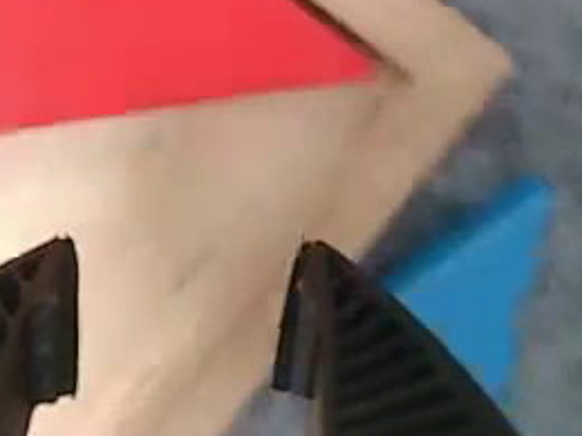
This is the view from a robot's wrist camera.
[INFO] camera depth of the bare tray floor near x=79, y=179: 5.7 in.
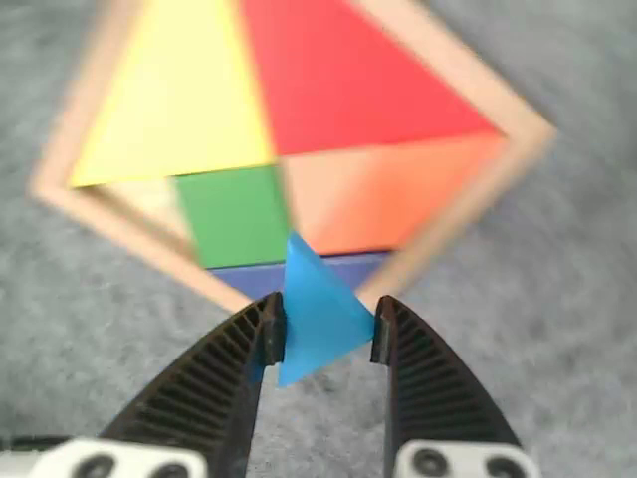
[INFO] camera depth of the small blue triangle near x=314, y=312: 5.0 in.
